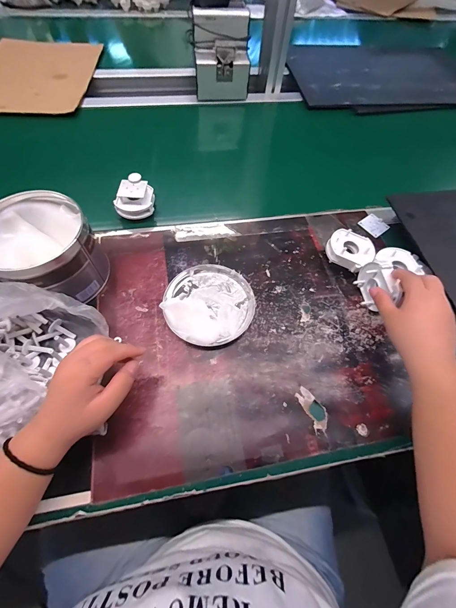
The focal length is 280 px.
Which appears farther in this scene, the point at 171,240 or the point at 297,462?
the point at 171,240

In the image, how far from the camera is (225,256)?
17.97 inches

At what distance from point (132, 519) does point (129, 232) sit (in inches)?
19.76

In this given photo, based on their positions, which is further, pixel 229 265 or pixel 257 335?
pixel 229 265

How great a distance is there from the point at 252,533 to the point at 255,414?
207 mm

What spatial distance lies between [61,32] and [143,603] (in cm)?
158.0

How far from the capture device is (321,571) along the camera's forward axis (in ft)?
1.368

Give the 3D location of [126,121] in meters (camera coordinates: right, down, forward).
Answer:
(-0.271, -0.488, 0.748)

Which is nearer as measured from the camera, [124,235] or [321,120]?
[124,235]

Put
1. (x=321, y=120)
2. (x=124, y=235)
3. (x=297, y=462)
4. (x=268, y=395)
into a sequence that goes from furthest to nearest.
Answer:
(x=321, y=120)
(x=124, y=235)
(x=268, y=395)
(x=297, y=462)

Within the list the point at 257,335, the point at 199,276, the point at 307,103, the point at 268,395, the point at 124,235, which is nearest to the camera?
the point at 268,395

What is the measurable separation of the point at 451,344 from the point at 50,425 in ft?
1.356

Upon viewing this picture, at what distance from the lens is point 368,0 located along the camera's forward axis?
1173 millimetres

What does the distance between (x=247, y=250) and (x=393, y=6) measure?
56.96 inches

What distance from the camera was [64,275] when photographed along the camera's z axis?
35.8 cm

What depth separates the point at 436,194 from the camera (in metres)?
0.508

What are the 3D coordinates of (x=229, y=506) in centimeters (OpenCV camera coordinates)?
(0.2, 36.6, 50.6)

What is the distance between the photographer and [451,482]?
0.272 m

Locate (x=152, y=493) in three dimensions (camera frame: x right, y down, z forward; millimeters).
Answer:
(-81, 202, 299)

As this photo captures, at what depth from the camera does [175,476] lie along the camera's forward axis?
30.9 centimetres

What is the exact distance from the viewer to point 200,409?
0.344 metres

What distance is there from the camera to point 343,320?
0.410 metres

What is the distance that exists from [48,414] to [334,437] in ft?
1.012
